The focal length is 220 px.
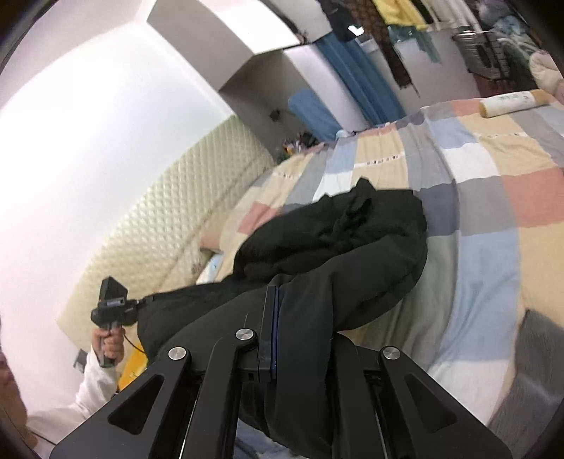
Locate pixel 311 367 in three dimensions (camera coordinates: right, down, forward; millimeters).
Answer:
(12, 49, 70)

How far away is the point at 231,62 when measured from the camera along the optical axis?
1.028 meters

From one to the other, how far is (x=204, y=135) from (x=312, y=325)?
1.497 meters

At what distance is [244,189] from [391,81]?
182.4 centimetres

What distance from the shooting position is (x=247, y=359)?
0.072 meters

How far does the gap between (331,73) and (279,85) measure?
617mm

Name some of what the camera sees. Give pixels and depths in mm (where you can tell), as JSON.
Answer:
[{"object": "padded headboard", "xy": [169, 226], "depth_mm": 1020}, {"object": "paper roll", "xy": [511, 102]}, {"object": "bedspread", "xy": [486, 184]}]

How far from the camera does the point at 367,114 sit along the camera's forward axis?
1856 mm

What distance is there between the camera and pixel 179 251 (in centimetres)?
104.3

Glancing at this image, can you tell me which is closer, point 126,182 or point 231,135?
point 126,182

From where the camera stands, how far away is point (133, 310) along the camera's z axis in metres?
0.356

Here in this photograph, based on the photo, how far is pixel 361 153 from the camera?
0.822m

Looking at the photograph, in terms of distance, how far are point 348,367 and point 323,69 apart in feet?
6.870

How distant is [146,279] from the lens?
91.5 cm

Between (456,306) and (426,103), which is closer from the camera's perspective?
(456,306)

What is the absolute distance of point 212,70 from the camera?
1.114 m

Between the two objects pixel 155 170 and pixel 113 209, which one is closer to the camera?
pixel 113 209

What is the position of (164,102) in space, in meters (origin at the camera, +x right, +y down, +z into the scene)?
(-0.763, -0.870, 1.083)
